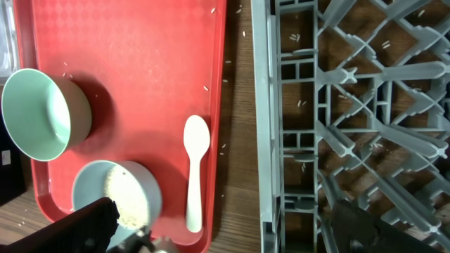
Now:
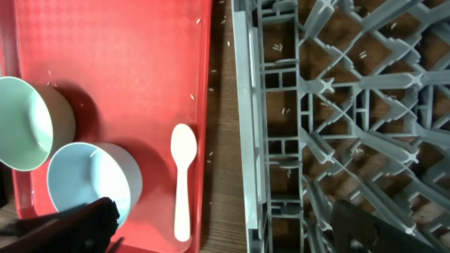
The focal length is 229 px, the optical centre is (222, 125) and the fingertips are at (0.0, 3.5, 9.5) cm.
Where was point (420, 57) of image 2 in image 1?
[449, 47]
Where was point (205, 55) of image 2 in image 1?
[220, 45]
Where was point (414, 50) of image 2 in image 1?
[444, 39]
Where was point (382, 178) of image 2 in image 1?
[402, 174]
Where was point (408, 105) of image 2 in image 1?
[434, 97]
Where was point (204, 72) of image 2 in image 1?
[219, 62]
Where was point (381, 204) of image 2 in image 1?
[402, 200]
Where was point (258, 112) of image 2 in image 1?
[274, 104]
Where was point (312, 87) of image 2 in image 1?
[331, 78]
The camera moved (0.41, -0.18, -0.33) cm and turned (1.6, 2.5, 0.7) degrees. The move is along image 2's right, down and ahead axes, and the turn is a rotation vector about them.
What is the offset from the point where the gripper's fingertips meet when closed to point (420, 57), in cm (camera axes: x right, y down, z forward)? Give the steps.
Same point in image 1: (449, 47)
Lens distortion: small
With the camera's turn undone = (449, 47) rotated by (-1.6, -2.5, -0.7) degrees = (427, 54)
Disparity in x = 427 - 420 = 7 px, too small to triangulate
Estimated depth ≈ 19.5 cm
Right of the camera ≈ 17.0 cm
Down from the camera ≈ -5.9 cm
Offset = (right, down, depth) - fingertips = (17.0, -5.9, 19.5) - (0.0, 3.5, 9.5) = (17.0, -9.4, 10.0) cm
Would closing now pinch that exact spot? no
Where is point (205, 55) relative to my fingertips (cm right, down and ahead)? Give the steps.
Same point in image 1: (220, 45)
Lens distortion: small
With the camera's turn undone = (220, 45) rotated by (-1.6, -2.5, -0.7) degrees = (209, 52)
Disparity in x = 209 - 205 = 4 px, too small to triangulate
Estimated depth ≈ 25.3 cm
Right of the camera = (x - centre x) × depth / focal length = (205 - 222) × 25.3 / 229 = -1.9 cm
Down from the camera = (y - centre y) × depth / focal length = (55 - 125) × 25.3 / 229 = -7.7 cm
Offset = (right, down, depth) - fingertips = (-1.9, -7.7, 25.3) - (0.0, 3.5, 9.5) = (-1.9, -11.2, 15.8) cm
Would closing now pinch that exact spot? no
